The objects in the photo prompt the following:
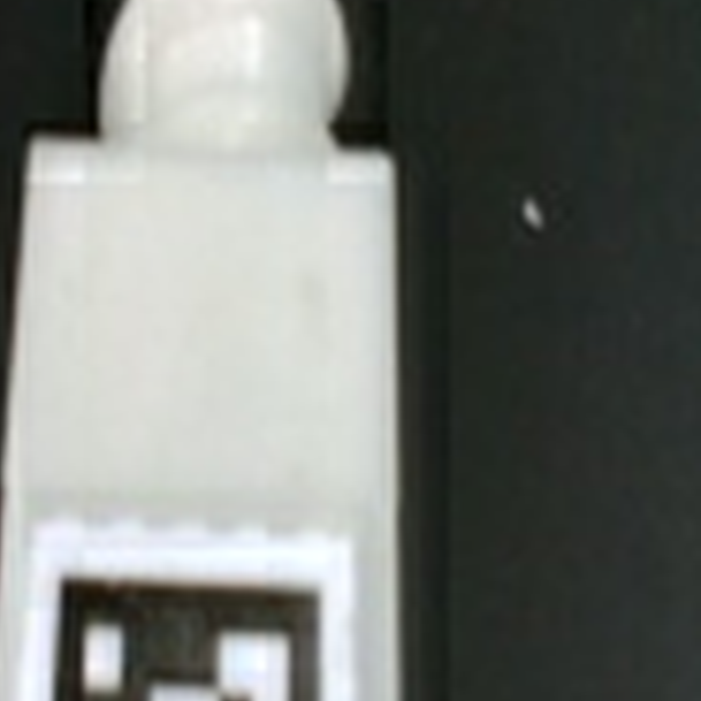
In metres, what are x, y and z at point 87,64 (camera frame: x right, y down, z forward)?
(-0.030, -0.018, 0.136)

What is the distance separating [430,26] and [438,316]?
2.2 centimetres

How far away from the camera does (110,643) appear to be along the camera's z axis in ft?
0.282

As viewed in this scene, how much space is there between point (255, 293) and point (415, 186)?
0.138 feet

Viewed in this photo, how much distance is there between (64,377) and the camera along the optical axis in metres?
0.092

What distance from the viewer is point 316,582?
88 millimetres

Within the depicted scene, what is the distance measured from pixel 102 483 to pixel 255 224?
0.057ft

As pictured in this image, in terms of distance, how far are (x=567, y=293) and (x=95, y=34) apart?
5.5cm

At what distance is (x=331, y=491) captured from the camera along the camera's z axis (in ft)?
0.297

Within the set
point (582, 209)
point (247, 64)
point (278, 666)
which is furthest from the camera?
point (582, 209)

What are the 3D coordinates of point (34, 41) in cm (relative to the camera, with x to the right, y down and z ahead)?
(-3.6, -2.0, 13.6)

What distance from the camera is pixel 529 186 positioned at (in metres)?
0.135

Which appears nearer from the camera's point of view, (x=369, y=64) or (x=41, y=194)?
(x=41, y=194)

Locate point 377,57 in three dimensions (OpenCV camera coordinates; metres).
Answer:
(0.003, -0.019, 0.139)

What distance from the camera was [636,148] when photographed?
13.7cm

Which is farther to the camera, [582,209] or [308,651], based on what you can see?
[582,209]

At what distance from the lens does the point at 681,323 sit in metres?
0.131

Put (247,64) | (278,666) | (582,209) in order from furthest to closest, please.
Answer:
(582,209), (247,64), (278,666)

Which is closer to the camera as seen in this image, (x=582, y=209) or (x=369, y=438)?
(x=369, y=438)

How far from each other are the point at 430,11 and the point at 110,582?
0.068m

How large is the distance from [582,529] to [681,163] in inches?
1.13

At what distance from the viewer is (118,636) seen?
86 millimetres

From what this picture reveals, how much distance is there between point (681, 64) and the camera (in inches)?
5.53
